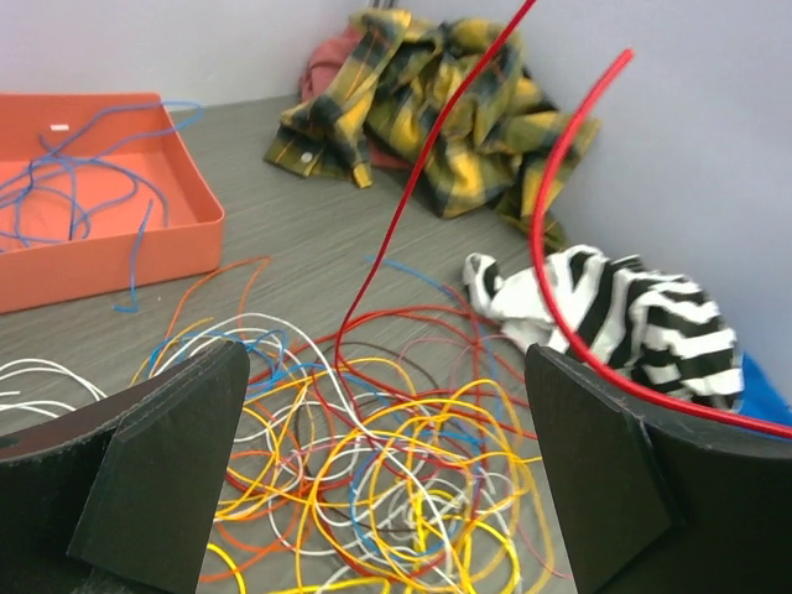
Could you estimate how far the striped cloth located at <647, 322> is from the fingertips of the gripper? A rough figure will do. Say it as you would aloud.
Answer:
three hundred thirty-three millimetres
Fingertips to the orange tray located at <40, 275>, what's the distance? A rough figure will do. Say it as you would aloud.
Answer:
three hundred seventeen millimetres
